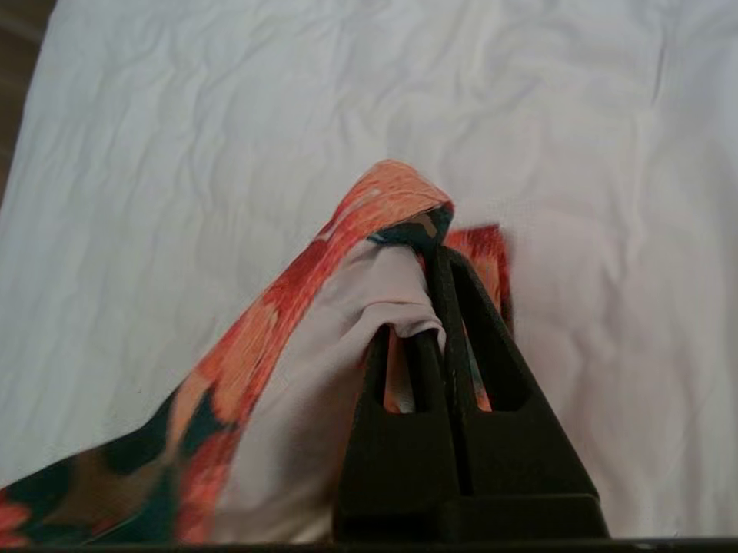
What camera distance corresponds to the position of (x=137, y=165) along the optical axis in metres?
0.55

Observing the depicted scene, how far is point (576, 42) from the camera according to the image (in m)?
0.29

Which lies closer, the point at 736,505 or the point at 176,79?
the point at 736,505

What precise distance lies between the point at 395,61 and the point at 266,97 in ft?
0.44

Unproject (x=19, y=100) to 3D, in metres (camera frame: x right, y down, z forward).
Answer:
(-0.942, -0.476, 1.354)

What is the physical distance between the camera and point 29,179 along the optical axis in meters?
0.70

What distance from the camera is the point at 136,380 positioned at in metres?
0.51

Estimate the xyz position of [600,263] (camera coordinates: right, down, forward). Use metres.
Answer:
(0.126, -0.007, 0.262)

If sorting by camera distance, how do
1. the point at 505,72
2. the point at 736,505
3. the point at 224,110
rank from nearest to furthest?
the point at 736,505
the point at 505,72
the point at 224,110

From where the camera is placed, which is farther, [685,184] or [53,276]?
[53,276]

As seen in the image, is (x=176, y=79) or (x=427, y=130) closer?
(x=427, y=130)

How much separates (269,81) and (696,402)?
0.40 metres

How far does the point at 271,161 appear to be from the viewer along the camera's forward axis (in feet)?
1.39

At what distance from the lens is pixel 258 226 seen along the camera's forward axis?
41.8cm

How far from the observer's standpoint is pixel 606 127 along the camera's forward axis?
0.899ft

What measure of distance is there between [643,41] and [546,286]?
0.486 ft

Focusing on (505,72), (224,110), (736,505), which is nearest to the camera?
(736,505)

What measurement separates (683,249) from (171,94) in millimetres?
502

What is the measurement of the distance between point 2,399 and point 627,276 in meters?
0.76

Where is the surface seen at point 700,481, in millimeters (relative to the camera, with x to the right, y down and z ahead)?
(159, 99, 226)

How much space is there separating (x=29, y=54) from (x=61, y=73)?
34.20 inches

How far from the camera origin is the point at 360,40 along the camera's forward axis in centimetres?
39.0

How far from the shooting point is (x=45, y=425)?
59.2 centimetres
